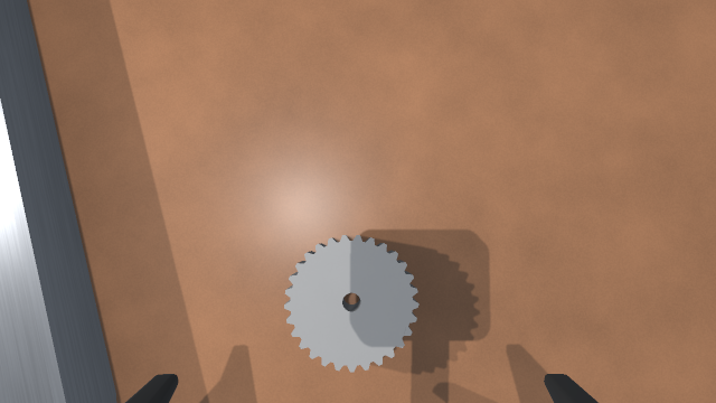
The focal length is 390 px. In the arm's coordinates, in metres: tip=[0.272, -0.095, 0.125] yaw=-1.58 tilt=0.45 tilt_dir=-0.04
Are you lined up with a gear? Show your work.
Gear: at (351, 324)
Spot straight below the gripper: (359, 344)
Error right in the image ~ -0.002 m
Error up in the image ~ 0.008 m
Image right, in the arm's axes = (cos(yaw), sin(yaw)) = (cos(-1.58), sin(-1.58)) = (-0.009, -1.000)
Image up, in the arm's axes = (-sin(yaw), cos(yaw)) = (1.000, -0.009)
Move = error right * image right + error up * image up = -0.002 * (-0.009, -1.000) + 0.008 * (1.000, -0.009) = (0.008, 0.002) m
Target = tip + move = (0.272, -0.095) + (0.008, 0.002) = (0.280, -0.093) m
Distance to move = sqrt(0.008**2 + 0.002**2) = 0.008 m
Lined up (within 0.02 m)? 0.008 < 0.02, so yes
